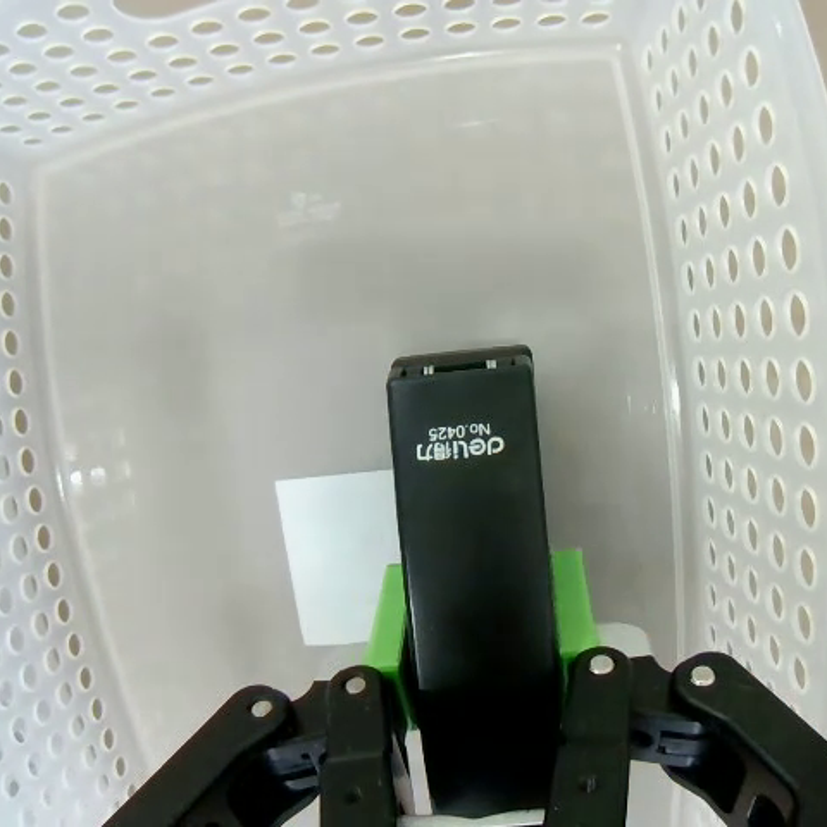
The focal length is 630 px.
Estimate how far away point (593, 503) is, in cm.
16.4
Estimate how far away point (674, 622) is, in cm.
16.7
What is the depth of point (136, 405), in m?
0.167
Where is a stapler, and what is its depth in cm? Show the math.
Pixel: (471, 552)
Edges: (404, 589), (552, 575)
Size in pixels = sqrt((552 - 404)^2 + (589 - 575)^2) = 149 px
Actual size ≈ 2.7 cm
Depth = focal length * actual size / size in pixels = 630 * 2.7 / 149 = 11.4 cm
